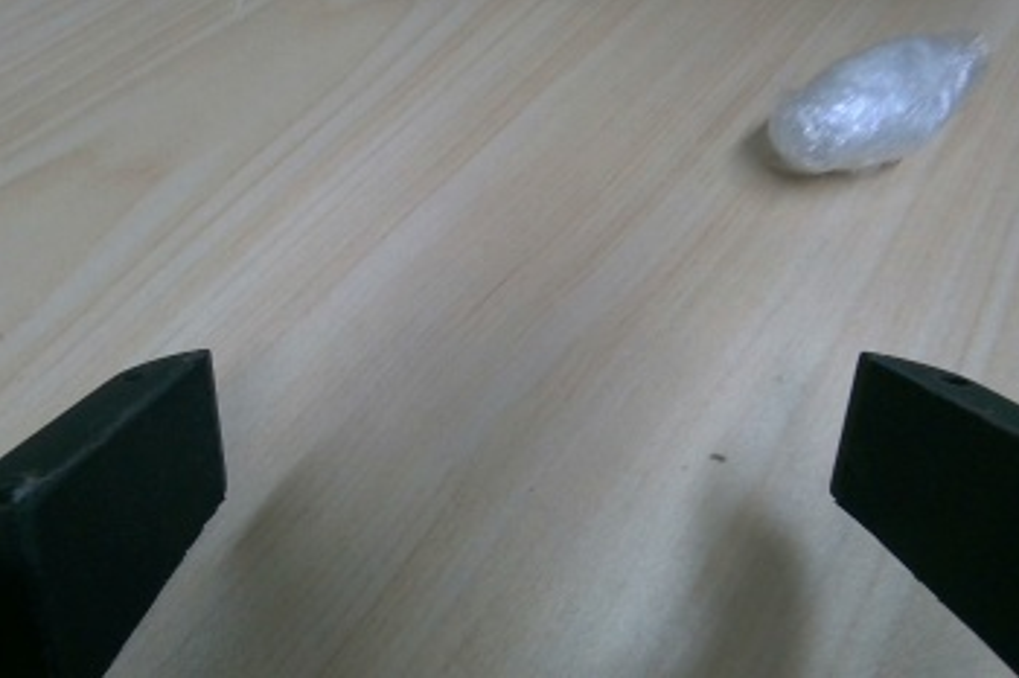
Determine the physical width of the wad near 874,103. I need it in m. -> Best guess: 0.024 meters.
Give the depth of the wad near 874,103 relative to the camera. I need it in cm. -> Its depth is about 12.9 centimeters.
